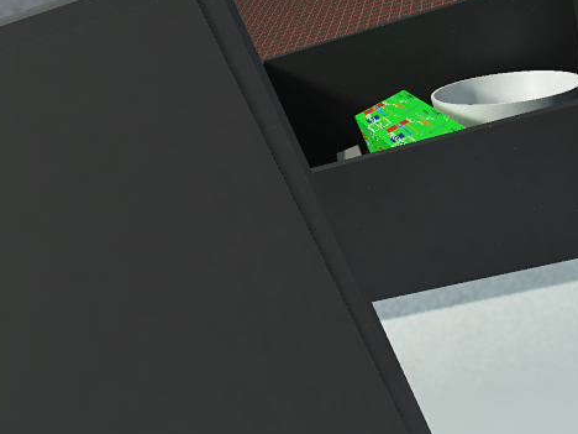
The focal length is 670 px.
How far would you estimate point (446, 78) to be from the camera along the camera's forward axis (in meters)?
0.837

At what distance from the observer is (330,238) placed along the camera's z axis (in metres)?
0.290

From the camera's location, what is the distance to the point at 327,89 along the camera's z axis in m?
0.872

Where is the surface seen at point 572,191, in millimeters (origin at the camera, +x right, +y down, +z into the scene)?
(254, -23, 575)

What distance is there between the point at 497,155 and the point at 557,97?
0.145m

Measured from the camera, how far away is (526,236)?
61.4cm

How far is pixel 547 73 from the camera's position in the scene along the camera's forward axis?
0.766 metres

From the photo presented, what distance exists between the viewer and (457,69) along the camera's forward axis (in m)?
0.828

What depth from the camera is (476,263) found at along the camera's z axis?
2.108ft

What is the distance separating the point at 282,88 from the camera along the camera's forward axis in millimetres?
880

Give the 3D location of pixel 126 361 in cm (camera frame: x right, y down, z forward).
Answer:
(-8.3, 7.4, 36.3)

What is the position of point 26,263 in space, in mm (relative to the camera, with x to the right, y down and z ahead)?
(-119, 21, 327)

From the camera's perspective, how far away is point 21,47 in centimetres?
25.5
